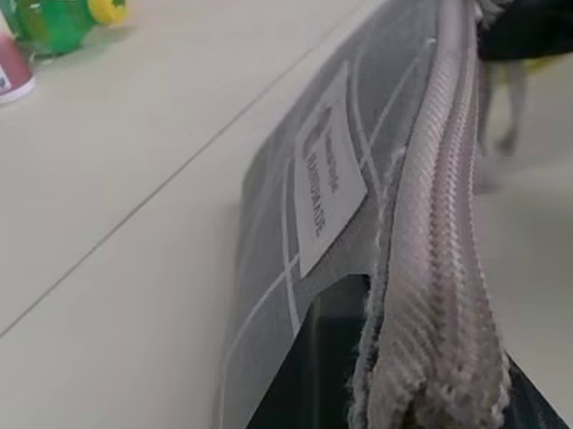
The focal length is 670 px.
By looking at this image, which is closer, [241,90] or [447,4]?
[447,4]

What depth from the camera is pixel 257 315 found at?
0.15 metres

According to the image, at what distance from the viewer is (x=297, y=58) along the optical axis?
393 mm

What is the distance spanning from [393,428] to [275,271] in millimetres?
87

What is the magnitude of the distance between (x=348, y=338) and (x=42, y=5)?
46.3 cm

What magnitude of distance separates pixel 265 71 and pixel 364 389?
34.3 centimetres

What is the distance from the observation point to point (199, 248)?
263mm

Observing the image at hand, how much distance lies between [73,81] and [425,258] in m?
0.42

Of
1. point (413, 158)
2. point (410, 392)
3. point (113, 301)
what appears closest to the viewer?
point (410, 392)

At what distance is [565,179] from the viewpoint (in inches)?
9.17

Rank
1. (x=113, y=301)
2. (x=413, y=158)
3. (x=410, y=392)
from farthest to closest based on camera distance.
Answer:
(x=113, y=301) > (x=413, y=158) > (x=410, y=392)

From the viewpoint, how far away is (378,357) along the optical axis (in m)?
0.06

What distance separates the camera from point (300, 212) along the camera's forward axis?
0.465ft

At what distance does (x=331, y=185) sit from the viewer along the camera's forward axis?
0.14m

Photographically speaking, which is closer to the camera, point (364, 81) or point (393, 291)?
point (393, 291)

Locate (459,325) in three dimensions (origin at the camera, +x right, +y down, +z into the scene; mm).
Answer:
(17, 11, 63)

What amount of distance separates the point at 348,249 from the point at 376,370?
2.27 inches

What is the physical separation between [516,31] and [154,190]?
0.585ft

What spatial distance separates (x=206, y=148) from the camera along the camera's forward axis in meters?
0.33

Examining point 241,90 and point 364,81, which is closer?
point 364,81

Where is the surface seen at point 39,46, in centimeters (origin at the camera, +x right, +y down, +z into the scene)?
(-17.4, -11.9, 48.3)

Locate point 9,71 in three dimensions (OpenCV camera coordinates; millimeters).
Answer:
(-179, -93, 442)

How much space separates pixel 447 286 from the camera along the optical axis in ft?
0.22
